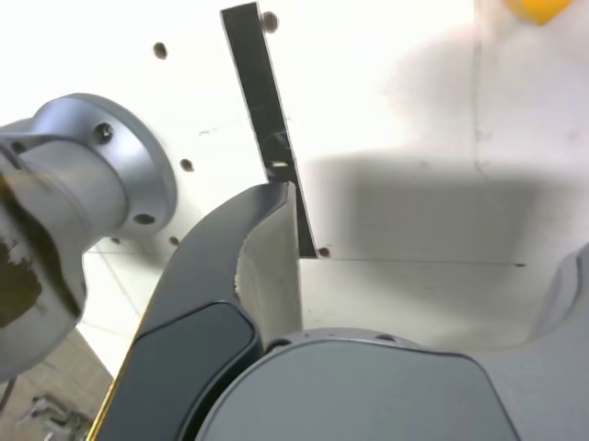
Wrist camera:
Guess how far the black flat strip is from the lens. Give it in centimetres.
approx. 17.3 centimeters
